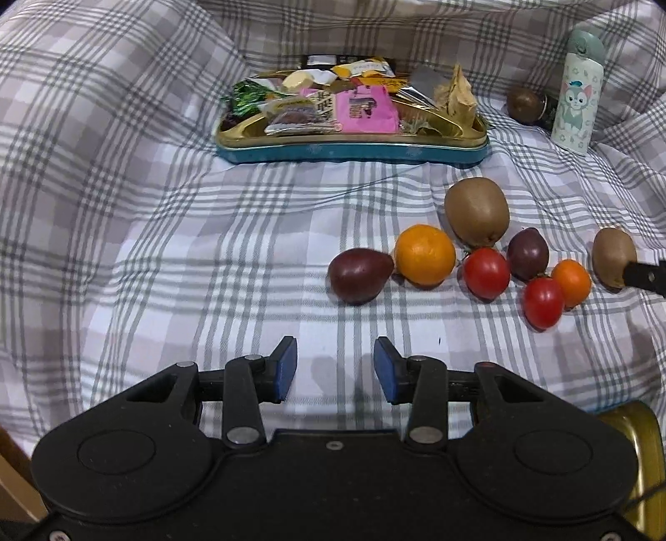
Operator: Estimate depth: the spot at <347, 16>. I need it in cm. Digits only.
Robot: 30.8
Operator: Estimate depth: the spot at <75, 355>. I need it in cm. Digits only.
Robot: 21.3
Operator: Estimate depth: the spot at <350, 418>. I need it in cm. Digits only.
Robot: 16.9
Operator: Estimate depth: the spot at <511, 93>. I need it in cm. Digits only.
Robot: 36.4
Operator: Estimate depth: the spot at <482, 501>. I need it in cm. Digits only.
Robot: 3.9
